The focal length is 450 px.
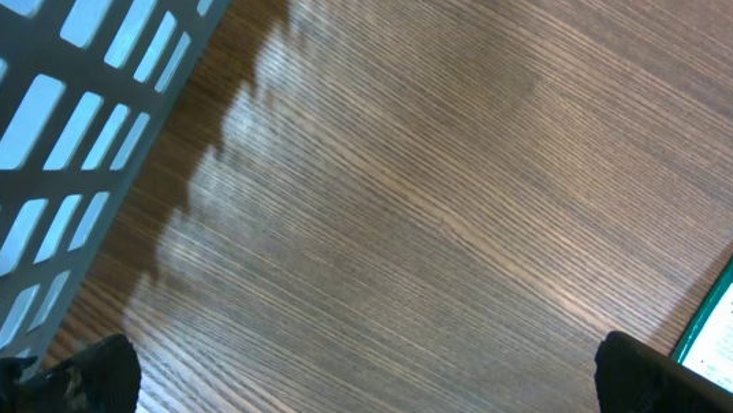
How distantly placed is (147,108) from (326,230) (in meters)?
0.106

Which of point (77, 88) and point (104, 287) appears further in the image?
point (104, 287)

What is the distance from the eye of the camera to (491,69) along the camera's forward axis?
240 millimetres

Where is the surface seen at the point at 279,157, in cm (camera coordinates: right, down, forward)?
(-4.7, -2.6, 24.0)

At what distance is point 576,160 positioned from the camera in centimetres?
24.0

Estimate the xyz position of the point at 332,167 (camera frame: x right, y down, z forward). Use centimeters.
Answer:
(-1.8, -2.1, 24.0)

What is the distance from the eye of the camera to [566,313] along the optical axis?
241 mm

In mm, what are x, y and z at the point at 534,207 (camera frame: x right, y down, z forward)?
(91, 0, 241)

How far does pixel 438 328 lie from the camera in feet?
0.791

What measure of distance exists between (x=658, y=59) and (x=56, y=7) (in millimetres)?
276

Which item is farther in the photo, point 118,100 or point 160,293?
point 160,293

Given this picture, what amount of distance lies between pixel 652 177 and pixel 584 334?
0.094m

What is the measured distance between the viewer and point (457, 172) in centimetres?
24.0

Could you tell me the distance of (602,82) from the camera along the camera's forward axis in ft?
0.787

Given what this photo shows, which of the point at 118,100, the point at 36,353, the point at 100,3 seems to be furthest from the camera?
the point at 36,353

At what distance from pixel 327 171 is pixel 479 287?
10.4 cm

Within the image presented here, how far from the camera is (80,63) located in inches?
5.89

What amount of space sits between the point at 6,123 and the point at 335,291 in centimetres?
15.9

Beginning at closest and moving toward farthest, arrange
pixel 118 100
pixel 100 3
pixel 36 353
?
pixel 100 3 < pixel 118 100 < pixel 36 353

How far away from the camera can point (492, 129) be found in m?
0.240

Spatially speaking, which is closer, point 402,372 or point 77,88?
point 77,88

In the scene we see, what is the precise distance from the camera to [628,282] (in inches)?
9.50

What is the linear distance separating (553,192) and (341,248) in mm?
119
